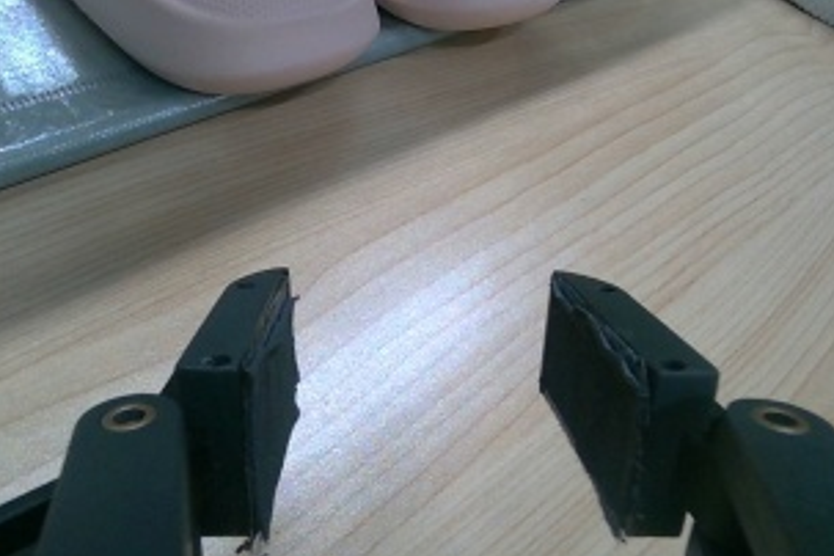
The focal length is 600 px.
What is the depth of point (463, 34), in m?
0.264
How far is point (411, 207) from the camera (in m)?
0.205
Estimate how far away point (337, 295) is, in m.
0.180
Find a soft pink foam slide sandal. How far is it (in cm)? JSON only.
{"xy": [218, 45], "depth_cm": 17.7}
